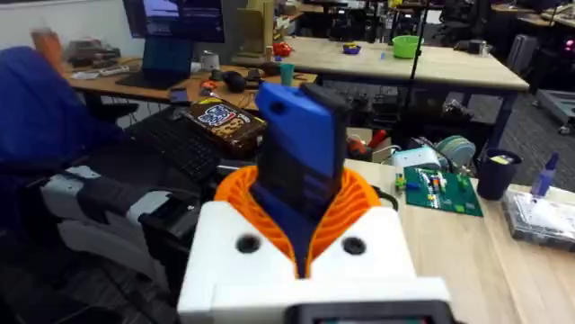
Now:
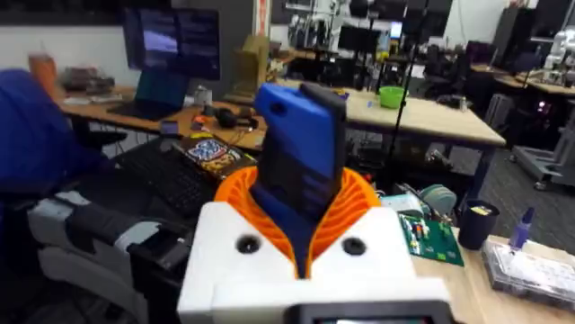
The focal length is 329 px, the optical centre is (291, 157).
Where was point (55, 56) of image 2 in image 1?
[57, 30]
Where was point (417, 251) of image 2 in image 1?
[434, 204]
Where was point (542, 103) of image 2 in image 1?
[570, 42]
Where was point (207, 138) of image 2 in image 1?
[215, 103]
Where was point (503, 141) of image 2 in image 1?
[526, 86]
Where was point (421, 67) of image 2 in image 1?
[438, 12]
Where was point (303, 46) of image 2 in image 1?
[310, 0]
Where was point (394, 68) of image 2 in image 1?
[408, 16]
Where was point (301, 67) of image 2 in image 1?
[309, 23]
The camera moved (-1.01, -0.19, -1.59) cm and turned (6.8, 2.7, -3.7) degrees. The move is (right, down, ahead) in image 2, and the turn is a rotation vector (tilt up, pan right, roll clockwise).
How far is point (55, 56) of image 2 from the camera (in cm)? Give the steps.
Match in image 1: (57, 30)
Lens distortion: small
Without the rotation = (57, 30) rotated by (-6.8, -2.7, 3.7) degrees = (51, 55)
Shift in x = 51 − 55 = -4 px, too small to triangulate
Estimated depth ≈ 187.5 cm
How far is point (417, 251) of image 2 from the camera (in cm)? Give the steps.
Match in image 1: (434, 204)
Lens distortion: small
Without the rotation = (434, 204) rotated by (-6.8, -2.7, 3.7) degrees = (415, 252)
Shift in x = 415 − 417 = -2 px, too small to triangulate
Estimated depth ≈ 75.3 cm
